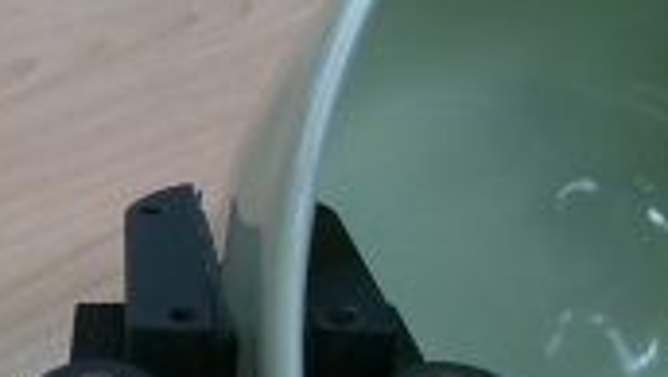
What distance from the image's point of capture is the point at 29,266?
0.252m

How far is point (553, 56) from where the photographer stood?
13.0 centimetres

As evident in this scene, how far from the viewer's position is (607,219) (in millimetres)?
145

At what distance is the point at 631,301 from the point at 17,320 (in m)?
0.166

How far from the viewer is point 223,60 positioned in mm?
366

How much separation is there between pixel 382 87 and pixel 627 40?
3.4 centimetres

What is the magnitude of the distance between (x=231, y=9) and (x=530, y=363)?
0.930ft

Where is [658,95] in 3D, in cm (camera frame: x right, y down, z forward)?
(4.5, -1.3, 13.5)

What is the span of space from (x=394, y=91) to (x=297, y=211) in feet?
0.170

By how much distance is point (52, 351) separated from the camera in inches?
9.15

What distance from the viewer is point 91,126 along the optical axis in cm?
30.9

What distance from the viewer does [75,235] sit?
0.879 ft

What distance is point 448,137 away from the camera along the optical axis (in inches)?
5.20

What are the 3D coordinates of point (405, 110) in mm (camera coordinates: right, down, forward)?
(9, -11, 127)

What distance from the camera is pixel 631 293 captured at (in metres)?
0.149

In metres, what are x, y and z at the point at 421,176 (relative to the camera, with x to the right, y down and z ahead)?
(0.012, -0.002, 0.133)

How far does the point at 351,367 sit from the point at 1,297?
194 millimetres
